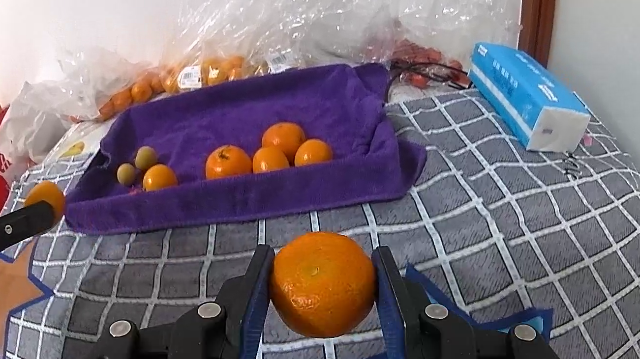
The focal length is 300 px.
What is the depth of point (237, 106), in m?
0.39
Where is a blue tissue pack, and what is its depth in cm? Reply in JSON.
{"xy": [548, 118], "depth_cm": 22.8}
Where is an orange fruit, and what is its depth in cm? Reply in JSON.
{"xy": [323, 282], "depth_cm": 9.3}
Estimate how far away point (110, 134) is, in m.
0.32
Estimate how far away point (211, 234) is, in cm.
23.3
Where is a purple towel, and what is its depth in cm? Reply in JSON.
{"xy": [335, 102], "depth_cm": 35.8}
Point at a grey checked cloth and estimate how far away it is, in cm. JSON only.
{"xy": [509, 229], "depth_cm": 19.4}
